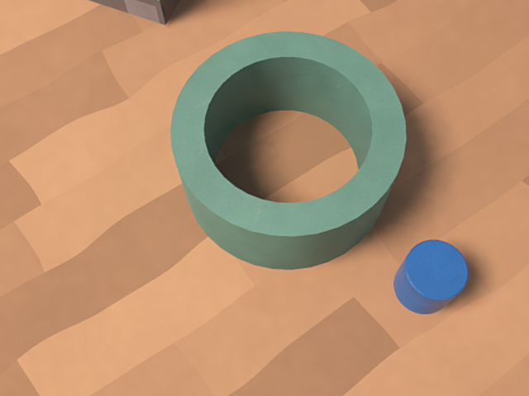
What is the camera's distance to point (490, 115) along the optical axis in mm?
329

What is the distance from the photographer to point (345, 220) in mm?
254

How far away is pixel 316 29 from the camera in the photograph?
354mm

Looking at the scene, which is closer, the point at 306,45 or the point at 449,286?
the point at 449,286

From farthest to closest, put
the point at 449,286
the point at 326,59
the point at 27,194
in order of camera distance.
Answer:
1. the point at 27,194
2. the point at 326,59
3. the point at 449,286

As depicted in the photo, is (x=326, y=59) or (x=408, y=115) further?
(x=408, y=115)

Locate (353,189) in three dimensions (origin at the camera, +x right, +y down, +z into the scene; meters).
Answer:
(0.038, -0.004, 0.260)

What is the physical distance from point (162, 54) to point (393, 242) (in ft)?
0.552

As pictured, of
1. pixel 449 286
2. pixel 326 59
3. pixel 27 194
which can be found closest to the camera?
pixel 449 286

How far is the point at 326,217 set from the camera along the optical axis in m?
0.255

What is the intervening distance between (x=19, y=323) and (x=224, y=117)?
14.1 cm

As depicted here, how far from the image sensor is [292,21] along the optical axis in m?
0.357

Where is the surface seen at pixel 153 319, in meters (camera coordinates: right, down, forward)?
(-0.053, 0.058, 0.287)

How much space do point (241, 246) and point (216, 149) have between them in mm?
65

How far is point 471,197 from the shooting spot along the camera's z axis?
310mm

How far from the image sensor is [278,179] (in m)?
0.316

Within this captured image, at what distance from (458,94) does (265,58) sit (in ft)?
0.383

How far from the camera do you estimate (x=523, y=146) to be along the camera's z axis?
0.321 meters

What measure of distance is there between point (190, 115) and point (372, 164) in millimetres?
85

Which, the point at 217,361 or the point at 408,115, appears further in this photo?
the point at 408,115

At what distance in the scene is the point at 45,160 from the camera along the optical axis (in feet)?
1.057

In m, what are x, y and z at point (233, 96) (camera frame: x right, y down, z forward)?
(-0.015, -0.050, 0.301)

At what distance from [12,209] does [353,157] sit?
179mm
